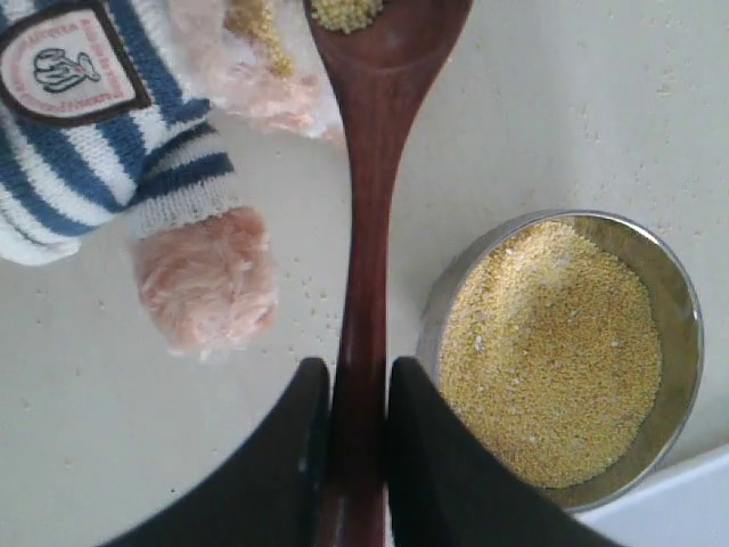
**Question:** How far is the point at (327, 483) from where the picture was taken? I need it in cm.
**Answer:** 10.1 centimeters.

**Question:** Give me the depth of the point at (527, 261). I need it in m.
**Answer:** 0.265 meters.

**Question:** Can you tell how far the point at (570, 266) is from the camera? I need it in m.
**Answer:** 0.282 meters.

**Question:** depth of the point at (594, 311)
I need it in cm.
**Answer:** 29.0 centimeters.

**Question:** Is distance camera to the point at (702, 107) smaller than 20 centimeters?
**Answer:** No.

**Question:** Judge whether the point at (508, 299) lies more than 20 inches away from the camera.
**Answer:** No.

